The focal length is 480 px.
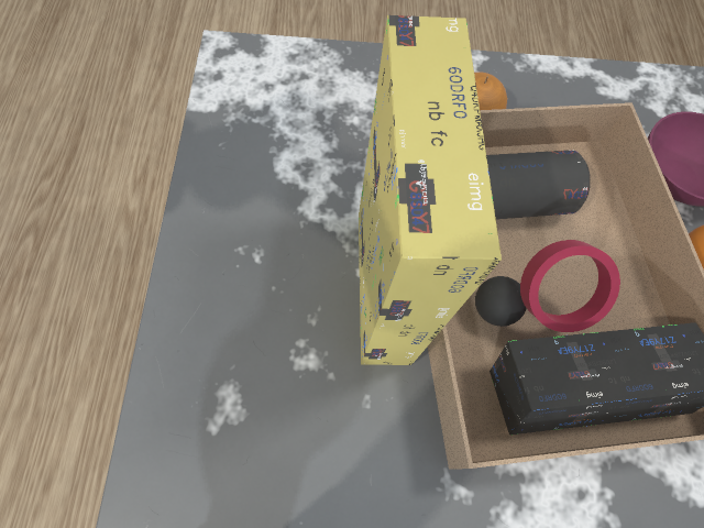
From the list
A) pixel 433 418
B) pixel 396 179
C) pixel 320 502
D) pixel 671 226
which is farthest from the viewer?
pixel 671 226

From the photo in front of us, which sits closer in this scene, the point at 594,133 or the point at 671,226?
the point at 671,226

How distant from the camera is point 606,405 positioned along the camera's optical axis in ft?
1.489

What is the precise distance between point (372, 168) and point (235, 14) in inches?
74.70

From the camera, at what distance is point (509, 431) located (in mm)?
494

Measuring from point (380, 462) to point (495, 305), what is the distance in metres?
0.206

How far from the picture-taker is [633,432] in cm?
52.1

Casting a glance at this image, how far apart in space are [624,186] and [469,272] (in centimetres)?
46.7

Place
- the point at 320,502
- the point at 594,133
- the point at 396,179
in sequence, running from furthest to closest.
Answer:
1. the point at 594,133
2. the point at 320,502
3. the point at 396,179

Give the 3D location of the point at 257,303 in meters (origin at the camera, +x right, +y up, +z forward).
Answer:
(-0.109, -0.045, 0.558)

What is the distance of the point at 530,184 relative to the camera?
1.815ft

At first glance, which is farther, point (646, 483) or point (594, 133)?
point (594, 133)

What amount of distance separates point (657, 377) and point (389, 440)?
269mm

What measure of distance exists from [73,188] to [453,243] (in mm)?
1711

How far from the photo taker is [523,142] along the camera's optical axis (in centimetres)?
66.0

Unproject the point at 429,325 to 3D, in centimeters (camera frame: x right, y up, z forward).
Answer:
(6.3, -5.0, 39.0)

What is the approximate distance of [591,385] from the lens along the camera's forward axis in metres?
0.456

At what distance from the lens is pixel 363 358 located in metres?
0.503

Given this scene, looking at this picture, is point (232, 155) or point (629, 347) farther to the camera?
point (232, 155)

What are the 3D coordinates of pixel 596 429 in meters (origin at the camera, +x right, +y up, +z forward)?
(0.266, -0.180, 0.520)

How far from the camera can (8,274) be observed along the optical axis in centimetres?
150.0

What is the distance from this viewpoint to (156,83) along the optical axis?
183.2 cm

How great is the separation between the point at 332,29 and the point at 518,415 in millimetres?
1914
